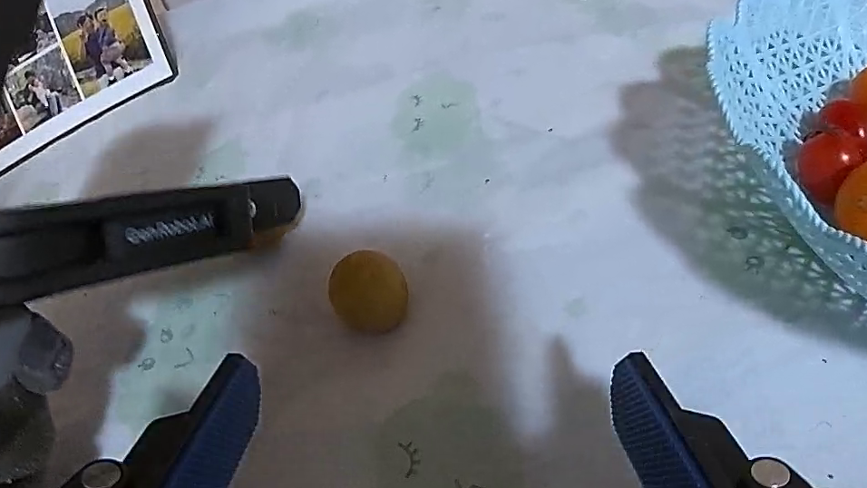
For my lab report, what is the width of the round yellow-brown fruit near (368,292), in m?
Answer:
About 0.027 m
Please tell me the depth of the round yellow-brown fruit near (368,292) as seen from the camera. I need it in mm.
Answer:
About 175 mm
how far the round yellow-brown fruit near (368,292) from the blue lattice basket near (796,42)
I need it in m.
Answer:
About 0.211 m
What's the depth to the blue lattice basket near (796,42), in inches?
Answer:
About 7.9 in
